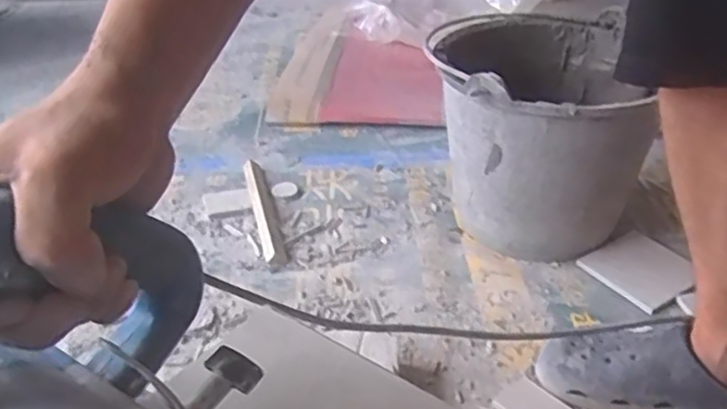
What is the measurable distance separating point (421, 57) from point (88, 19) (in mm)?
958

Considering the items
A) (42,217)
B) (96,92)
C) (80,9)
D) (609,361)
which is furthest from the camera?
(80,9)

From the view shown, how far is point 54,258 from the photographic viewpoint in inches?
9.90

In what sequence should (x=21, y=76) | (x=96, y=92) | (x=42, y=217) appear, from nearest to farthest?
1. (x=42, y=217)
2. (x=96, y=92)
3. (x=21, y=76)

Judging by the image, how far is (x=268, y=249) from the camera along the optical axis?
2.992 ft

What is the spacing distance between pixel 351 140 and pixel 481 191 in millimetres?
384

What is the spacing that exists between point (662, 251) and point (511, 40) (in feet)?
1.20

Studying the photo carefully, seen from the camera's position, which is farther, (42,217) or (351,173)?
(351,173)

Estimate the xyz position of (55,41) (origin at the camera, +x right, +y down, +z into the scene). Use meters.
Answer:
(-0.772, -0.408, 1.663)

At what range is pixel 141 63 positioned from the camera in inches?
11.84

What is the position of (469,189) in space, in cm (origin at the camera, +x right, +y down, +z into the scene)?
(14.3, -2.1, 89.9)

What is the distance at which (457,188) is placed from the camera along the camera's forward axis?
0.95 metres

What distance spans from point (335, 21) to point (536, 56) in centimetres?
69.2

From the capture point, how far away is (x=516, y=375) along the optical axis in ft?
2.37

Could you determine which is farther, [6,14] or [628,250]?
[6,14]

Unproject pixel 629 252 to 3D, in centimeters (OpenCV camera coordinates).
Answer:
(35.4, 6.3, 88.5)

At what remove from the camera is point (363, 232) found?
95.6 centimetres

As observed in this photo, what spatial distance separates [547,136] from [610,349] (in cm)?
24.2

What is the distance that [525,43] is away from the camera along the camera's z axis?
98.6 cm

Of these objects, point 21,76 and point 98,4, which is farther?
point 98,4

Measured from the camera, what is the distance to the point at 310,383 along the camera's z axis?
39.1 centimetres

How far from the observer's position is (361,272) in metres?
0.88
